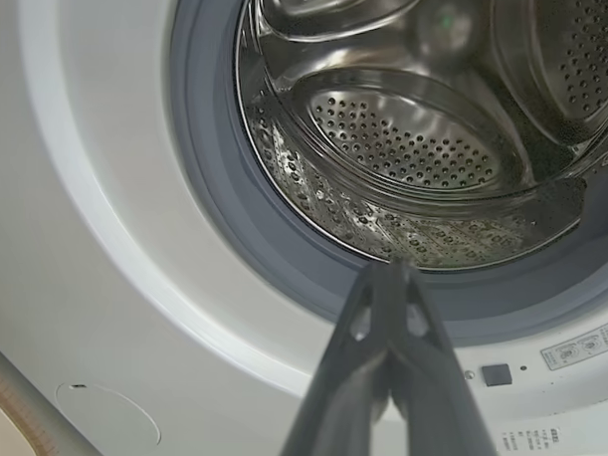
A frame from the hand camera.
Ranking the spot at x=486, y=50 and the spot at x=403, y=171 by depth, the farther comes out as the spot at x=403, y=171.
The spot at x=436, y=275 appears at a camera distance of 41.7cm.
The image puts the spot at x=466, y=47 at a depth of 61.0cm.
